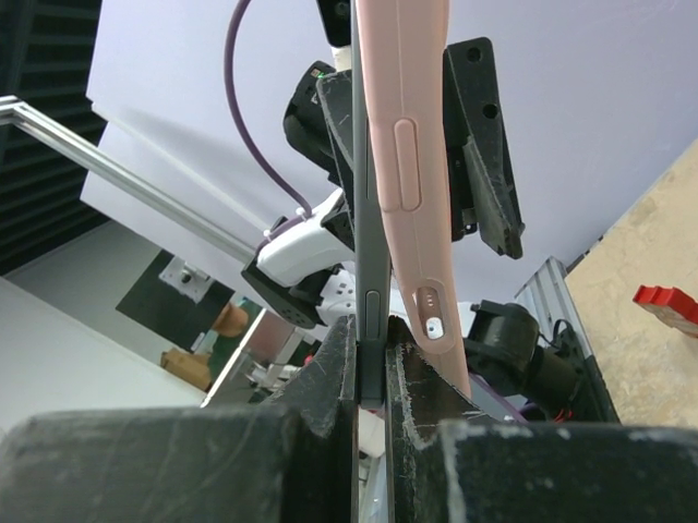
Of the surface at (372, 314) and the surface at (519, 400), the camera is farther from the surface at (519, 400).
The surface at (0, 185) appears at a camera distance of 285 cm.
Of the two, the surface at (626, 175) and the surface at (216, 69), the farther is the surface at (216, 69).
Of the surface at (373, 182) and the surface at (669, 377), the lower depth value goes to the surface at (373, 182).
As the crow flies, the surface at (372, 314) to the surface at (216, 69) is 85 cm.
